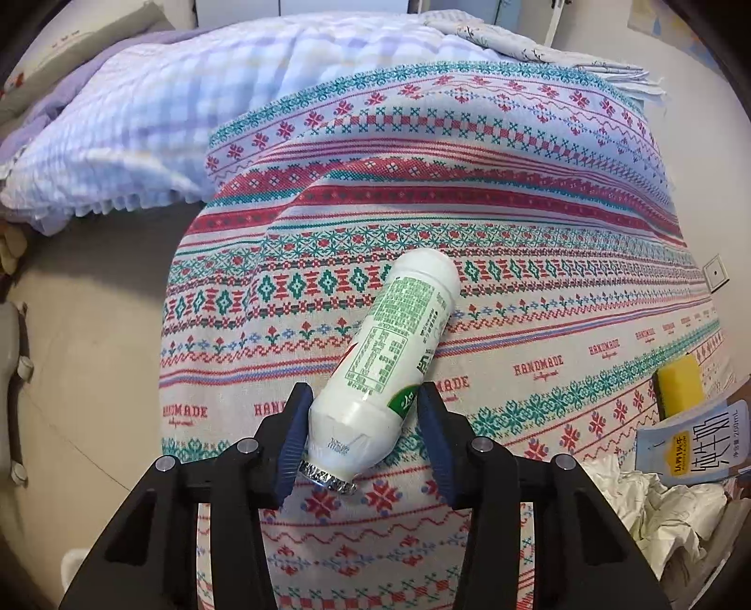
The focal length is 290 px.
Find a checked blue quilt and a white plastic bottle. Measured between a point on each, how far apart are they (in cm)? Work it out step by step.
Checked blue quilt: pixel (164, 118), depth ≈ 20.0 cm
White plastic bottle: pixel (399, 347), depth ≈ 11.2 cm
Offset in the image plane ≈ 32.9 cm
Depth offset = 20.0 − 11.2 = 8.8 cm
Distance = √(offset in the image plane² + depth offset²) = √(32.9² + 8.8²) = 34.1 cm
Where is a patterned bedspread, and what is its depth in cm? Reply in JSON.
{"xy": [517, 197], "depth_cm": 19.0}
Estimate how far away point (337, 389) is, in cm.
10.5
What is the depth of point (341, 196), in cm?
17.6
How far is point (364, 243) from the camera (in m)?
0.170
